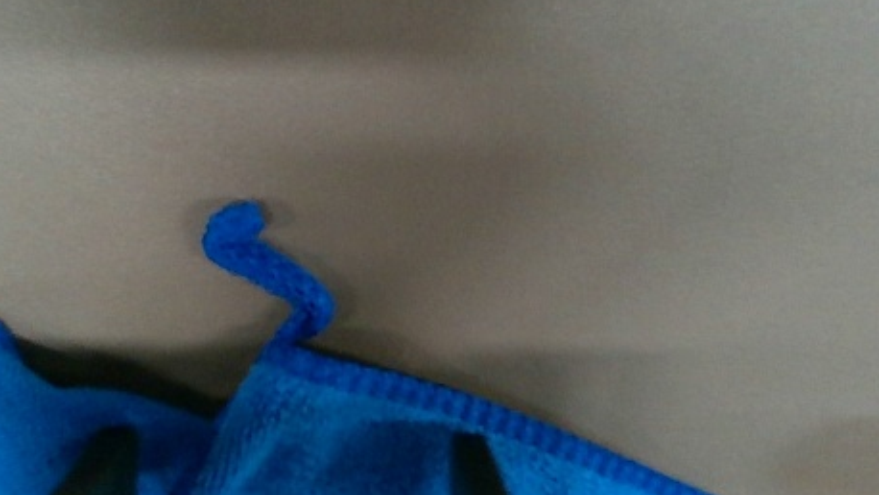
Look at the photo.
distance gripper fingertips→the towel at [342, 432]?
I'd put it at 20 millimeters.
